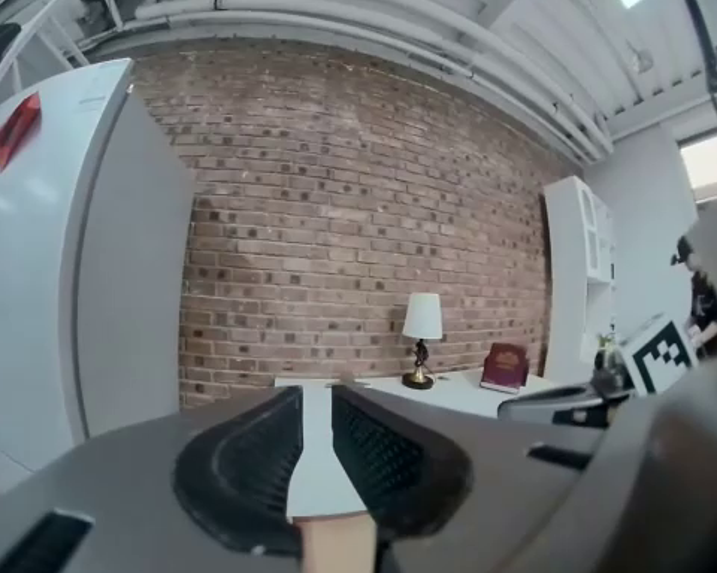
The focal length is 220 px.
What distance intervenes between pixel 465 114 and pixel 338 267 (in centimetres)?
135.8

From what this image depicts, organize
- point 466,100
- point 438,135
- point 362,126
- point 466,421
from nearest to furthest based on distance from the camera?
point 466,421
point 362,126
point 438,135
point 466,100

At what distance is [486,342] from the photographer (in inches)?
47.85

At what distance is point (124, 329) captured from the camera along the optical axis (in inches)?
13.23

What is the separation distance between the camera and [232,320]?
2.548ft

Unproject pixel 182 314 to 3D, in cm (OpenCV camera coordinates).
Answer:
(-66.9, 11.8, 70.7)

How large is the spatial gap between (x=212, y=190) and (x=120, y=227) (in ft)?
1.762

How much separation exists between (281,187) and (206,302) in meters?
0.559

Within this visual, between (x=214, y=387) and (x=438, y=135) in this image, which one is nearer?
(x=214, y=387)

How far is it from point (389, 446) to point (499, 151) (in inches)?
72.86

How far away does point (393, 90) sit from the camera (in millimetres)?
1046

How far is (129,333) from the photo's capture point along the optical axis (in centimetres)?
35.3

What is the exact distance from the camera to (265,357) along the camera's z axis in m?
0.819

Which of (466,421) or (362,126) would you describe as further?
(362,126)

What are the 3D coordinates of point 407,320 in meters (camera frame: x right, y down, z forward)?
(0.198, 0.137, 0.927)

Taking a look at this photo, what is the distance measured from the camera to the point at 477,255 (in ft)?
3.904

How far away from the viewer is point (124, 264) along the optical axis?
32.5 centimetres

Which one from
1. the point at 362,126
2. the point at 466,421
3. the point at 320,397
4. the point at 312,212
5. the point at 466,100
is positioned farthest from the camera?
the point at 466,100

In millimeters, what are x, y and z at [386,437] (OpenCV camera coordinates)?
(12, 54, 74)

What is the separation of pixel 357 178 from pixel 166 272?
85.0 cm

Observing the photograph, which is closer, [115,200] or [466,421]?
[466,421]

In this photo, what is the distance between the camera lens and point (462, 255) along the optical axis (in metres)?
1.151

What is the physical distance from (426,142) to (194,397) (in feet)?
5.437
